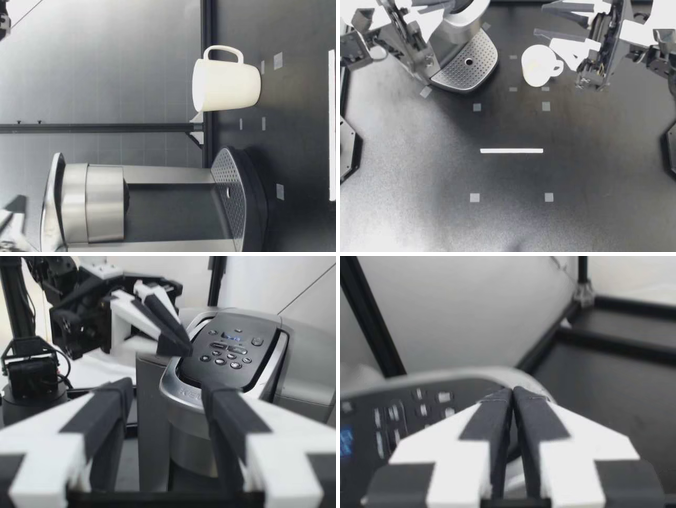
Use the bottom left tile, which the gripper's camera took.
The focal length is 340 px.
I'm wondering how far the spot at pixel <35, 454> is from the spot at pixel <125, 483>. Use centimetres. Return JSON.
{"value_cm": 55.5}
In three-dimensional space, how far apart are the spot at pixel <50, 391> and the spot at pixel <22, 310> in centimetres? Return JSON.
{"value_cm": 17.2}
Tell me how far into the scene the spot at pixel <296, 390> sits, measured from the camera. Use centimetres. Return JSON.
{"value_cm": 36.4}
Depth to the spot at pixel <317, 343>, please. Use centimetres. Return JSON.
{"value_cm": 41.5}
